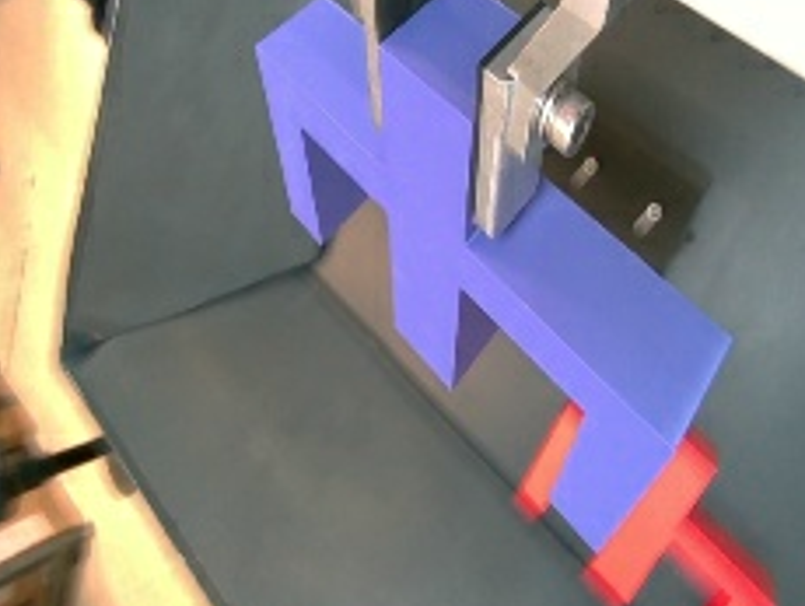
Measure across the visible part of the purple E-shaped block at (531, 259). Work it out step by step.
True span ≈ 15.4 cm
Endpoints: (308, 6), (684, 431)
Apparent span = sqrt((684 - 308)^2 + (431 - 6)^2) = 567 px
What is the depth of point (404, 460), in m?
0.461
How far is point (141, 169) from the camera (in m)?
0.464
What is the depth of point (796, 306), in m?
0.345
